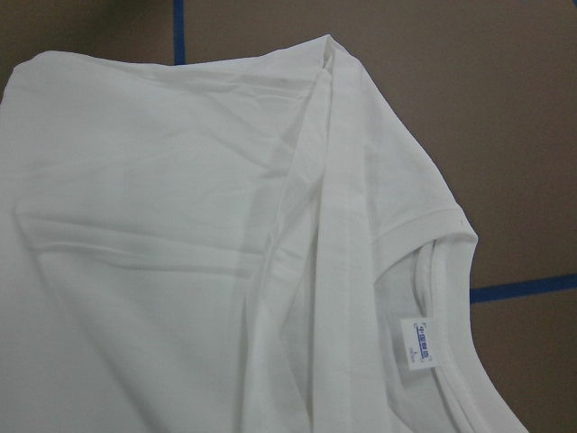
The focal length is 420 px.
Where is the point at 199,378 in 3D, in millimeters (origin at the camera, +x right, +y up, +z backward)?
(-56, -102, -260)

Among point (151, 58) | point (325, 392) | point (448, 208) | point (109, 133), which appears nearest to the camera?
point (325, 392)

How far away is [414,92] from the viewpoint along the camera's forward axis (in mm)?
368

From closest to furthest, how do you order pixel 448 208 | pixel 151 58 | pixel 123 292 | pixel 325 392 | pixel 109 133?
pixel 325 392, pixel 123 292, pixel 448 208, pixel 109 133, pixel 151 58

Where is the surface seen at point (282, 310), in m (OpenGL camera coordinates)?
(-0.005, -0.064, -0.280)

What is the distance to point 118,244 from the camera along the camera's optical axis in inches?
11.87

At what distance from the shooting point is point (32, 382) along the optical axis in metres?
0.256

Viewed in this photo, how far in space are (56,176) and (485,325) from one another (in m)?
0.334

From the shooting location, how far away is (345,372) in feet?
0.844

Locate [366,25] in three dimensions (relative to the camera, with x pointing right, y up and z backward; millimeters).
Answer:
(75, 184, -405)

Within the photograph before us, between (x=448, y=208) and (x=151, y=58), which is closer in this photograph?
(x=448, y=208)

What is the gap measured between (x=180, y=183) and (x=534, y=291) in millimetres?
269

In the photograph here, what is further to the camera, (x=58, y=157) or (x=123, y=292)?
(x=58, y=157)

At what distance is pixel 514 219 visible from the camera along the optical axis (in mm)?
314

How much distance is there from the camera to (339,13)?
412 millimetres

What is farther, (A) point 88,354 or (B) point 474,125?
(B) point 474,125

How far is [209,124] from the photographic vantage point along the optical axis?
0.350 metres

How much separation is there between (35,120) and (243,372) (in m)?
0.271

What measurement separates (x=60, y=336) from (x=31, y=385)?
0.105 feet

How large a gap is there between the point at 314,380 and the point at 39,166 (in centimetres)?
26.5

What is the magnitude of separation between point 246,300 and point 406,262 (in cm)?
11.6

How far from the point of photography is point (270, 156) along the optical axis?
13.25 inches

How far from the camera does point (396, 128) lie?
34.9 cm
